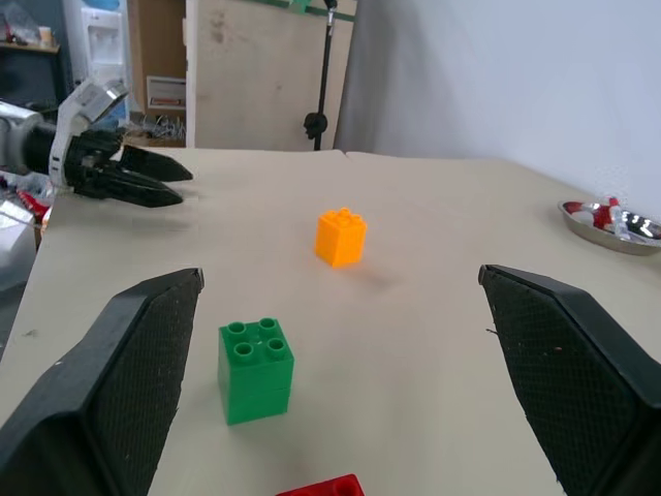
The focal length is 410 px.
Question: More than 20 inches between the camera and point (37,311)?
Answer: no

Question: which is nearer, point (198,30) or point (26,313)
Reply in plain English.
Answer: When point (198,30) and point (26,313) are compared by distance to the camera, the closer is point (26,313).

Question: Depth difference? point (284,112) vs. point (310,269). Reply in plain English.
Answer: Compared with point (310,269), point (284,112) is farther from the lens by 25.4 inches.

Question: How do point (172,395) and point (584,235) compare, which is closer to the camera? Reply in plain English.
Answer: Checking point (172,395) against point (584,235), the one with less depth is point (172,395).

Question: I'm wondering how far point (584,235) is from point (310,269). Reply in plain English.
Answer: Point (310,269) and point (584,235) sit about 15.3 inches from each other.

